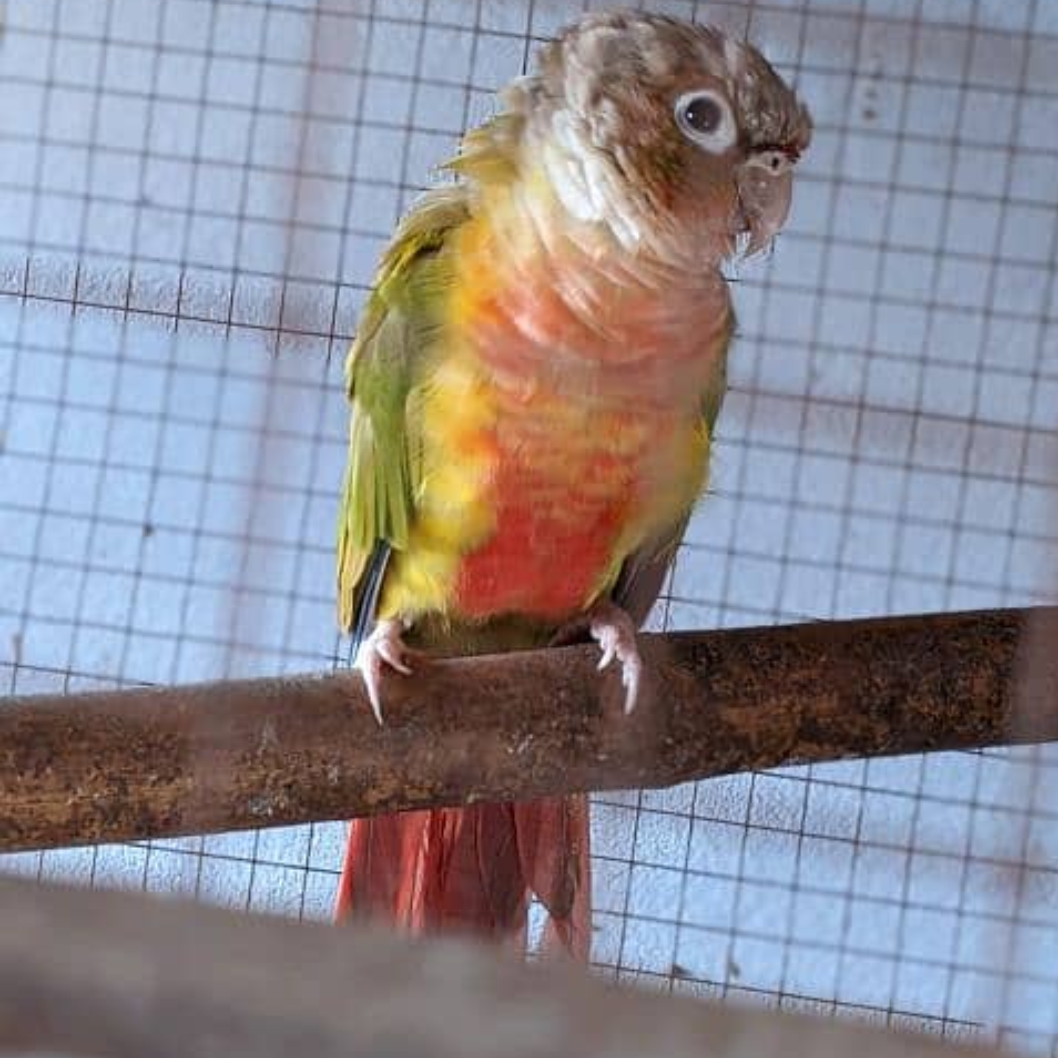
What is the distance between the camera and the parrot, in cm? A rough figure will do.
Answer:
55
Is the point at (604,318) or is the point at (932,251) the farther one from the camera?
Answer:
point at (932,251)
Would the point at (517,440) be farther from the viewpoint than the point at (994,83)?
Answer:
nope
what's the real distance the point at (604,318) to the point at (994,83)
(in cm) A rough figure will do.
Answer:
20
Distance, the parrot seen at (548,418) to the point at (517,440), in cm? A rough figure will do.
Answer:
1
